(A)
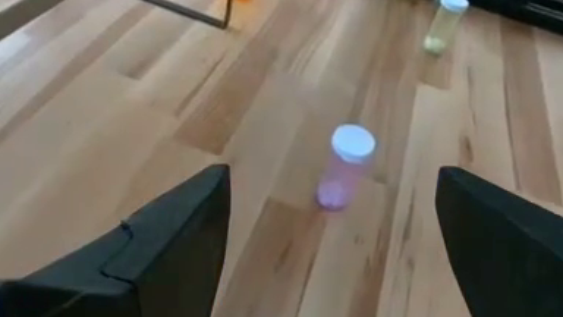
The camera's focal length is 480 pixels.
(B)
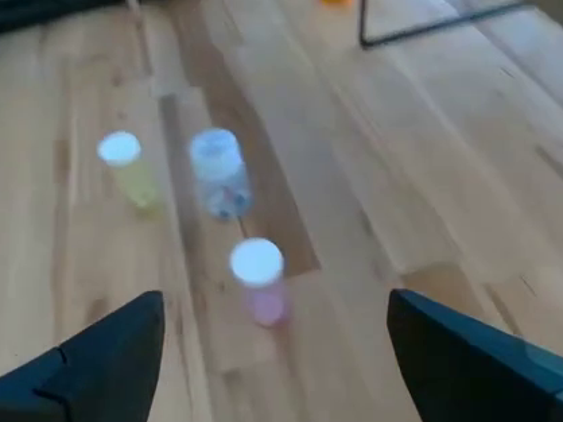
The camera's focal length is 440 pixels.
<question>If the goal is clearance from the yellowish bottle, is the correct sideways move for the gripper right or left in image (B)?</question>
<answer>right</answer>
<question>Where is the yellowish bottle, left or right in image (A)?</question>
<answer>right</answer>
